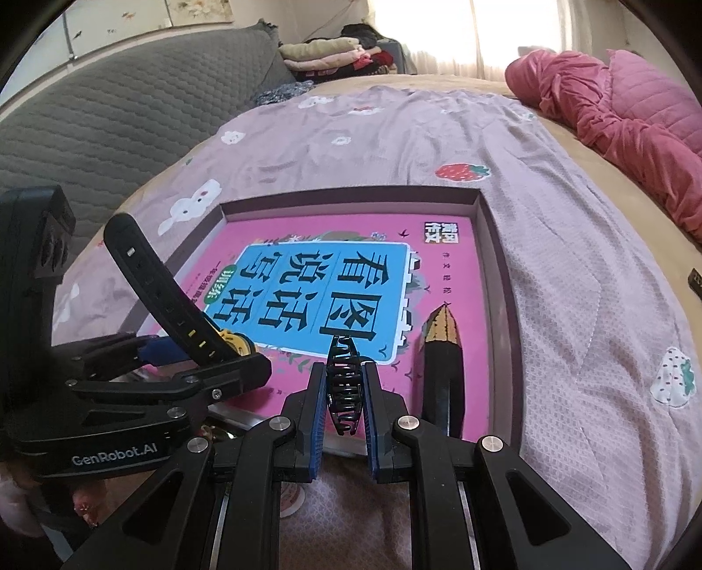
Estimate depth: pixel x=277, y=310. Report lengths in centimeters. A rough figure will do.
I'd say 20 centimeters.

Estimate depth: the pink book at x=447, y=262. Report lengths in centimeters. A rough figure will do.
I'd say 20 centimeters.

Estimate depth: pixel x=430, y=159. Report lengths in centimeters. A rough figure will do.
I'd say 33 centimeters.

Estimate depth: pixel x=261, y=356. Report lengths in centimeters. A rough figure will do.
I'd say 13 centimeters.

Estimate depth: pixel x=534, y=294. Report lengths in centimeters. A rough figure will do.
I'd say 17 centimeters.

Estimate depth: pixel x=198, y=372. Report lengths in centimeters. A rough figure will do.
I'd say 10 centimeters.

